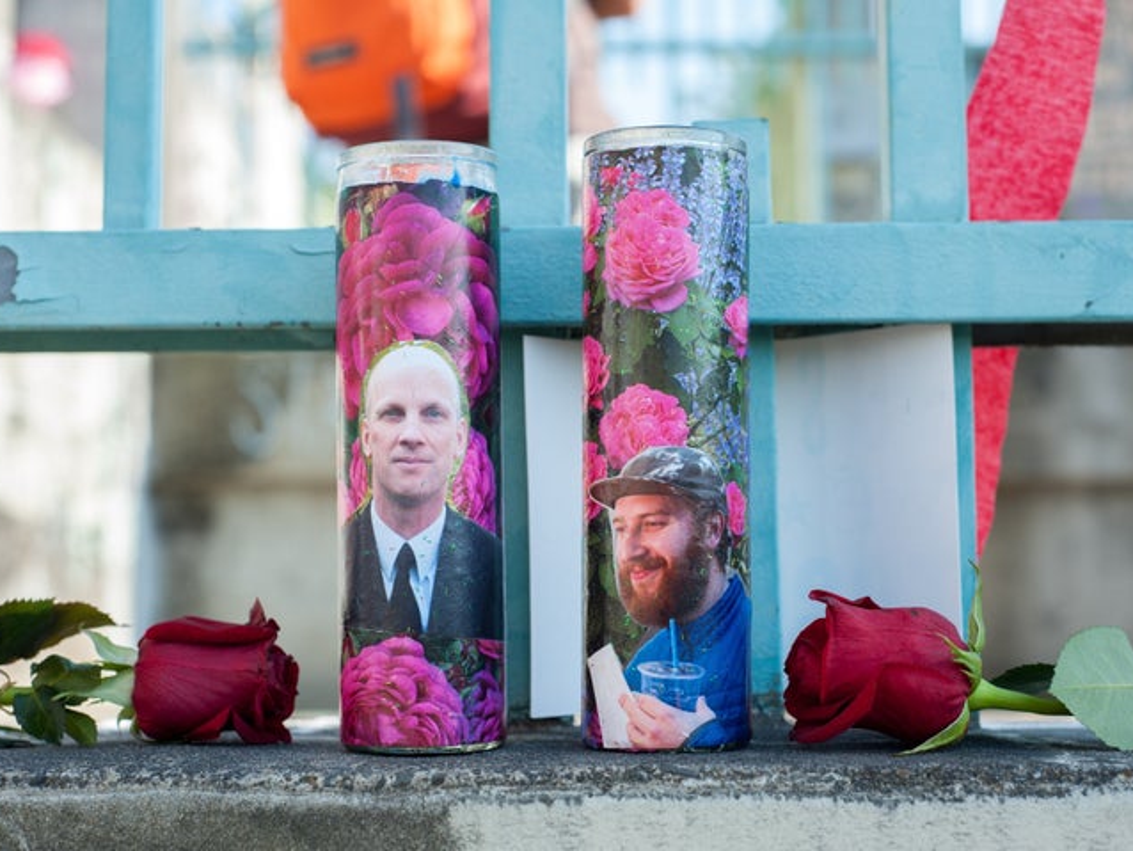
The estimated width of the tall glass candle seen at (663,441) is 5 centimetres.
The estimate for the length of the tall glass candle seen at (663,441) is 20 centimetres.
